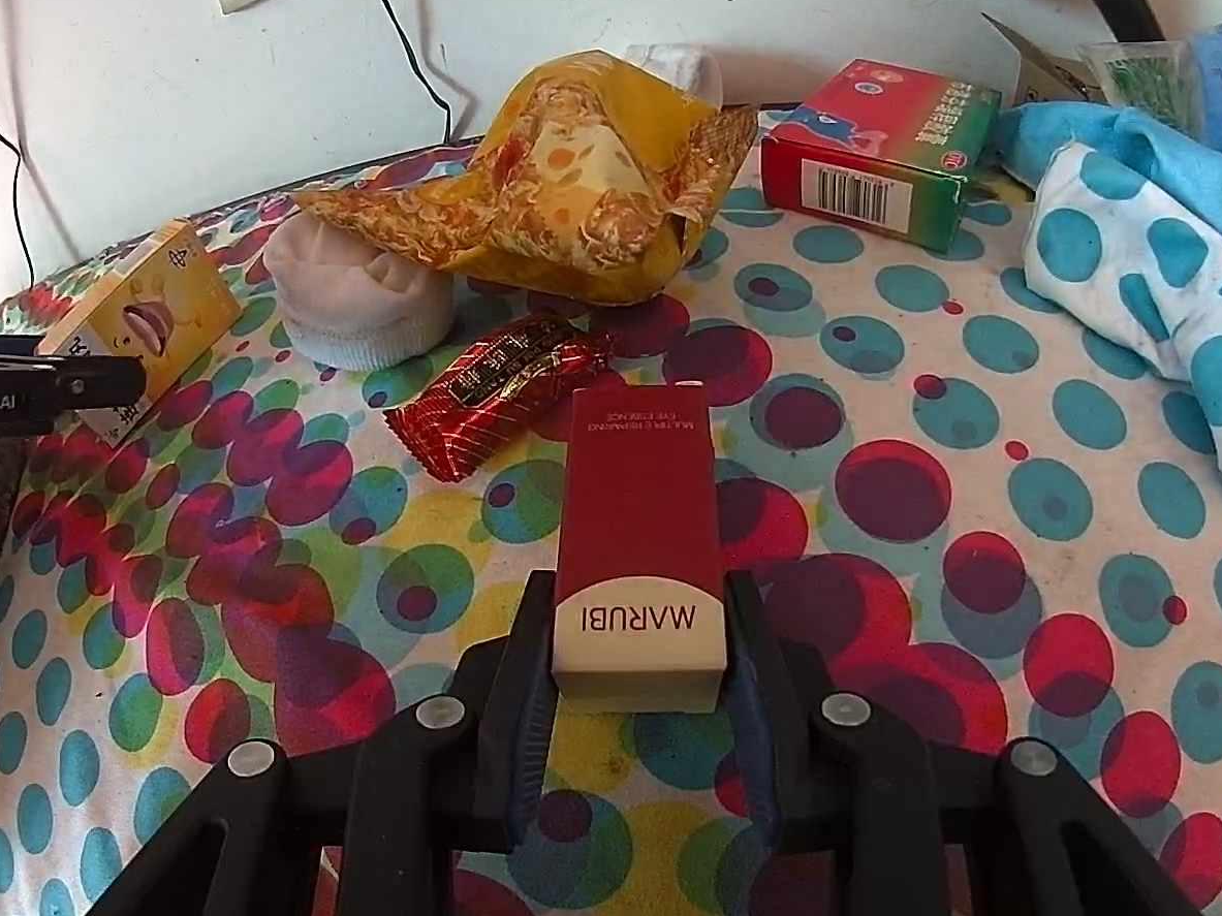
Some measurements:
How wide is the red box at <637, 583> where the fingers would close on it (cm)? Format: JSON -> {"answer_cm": 2.8}
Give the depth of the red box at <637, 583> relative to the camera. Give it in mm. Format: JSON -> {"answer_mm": 106}
